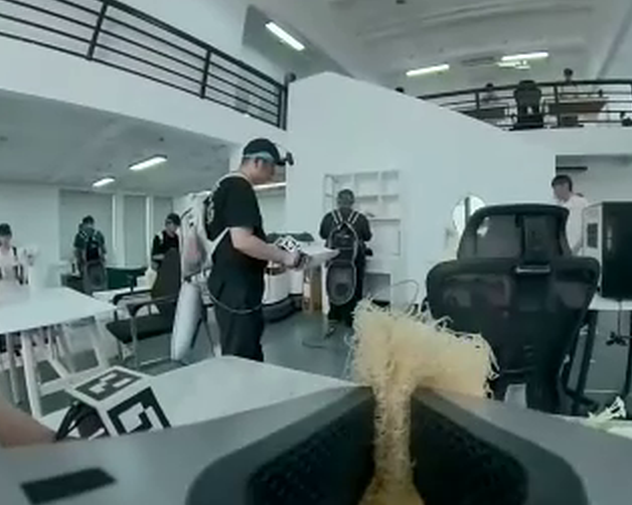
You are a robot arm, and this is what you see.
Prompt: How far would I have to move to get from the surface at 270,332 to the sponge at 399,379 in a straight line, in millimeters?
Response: 3582 mm

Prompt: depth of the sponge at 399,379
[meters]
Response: 0.100 m

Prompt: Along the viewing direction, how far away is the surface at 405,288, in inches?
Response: 144.0 in

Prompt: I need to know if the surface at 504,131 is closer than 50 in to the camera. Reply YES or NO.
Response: NO

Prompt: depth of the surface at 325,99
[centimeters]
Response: 411.2 cm

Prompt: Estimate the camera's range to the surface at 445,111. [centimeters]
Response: 322.2 cm

